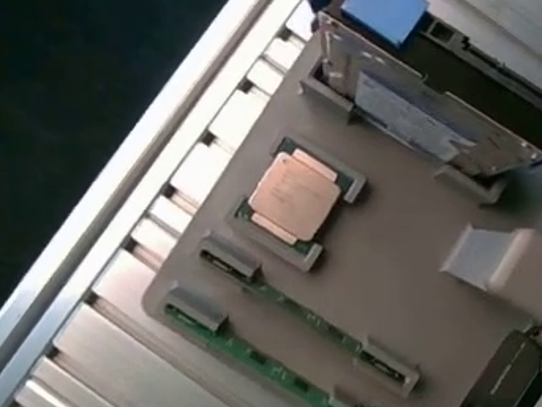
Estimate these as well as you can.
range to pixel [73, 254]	0.398 m
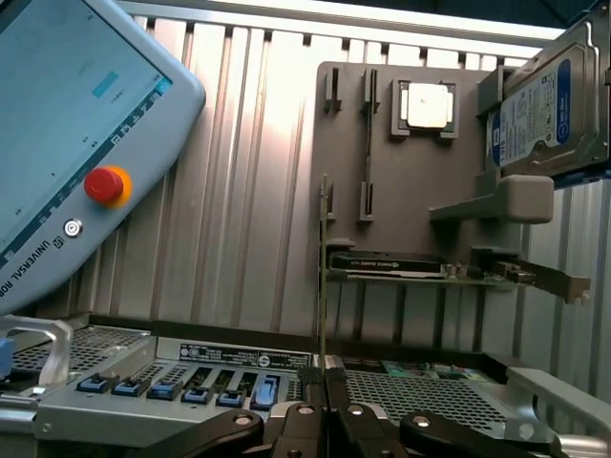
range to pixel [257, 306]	0.362 m
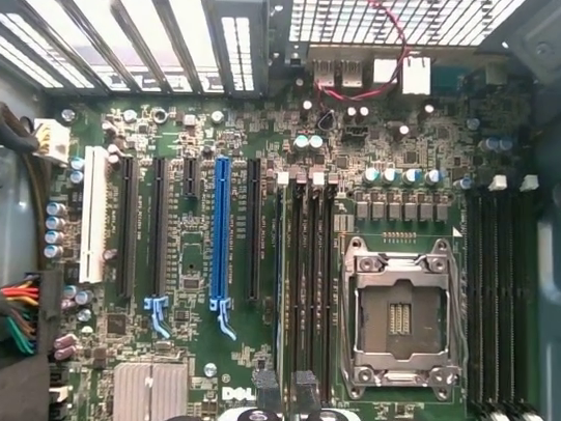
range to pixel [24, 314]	0.230 m
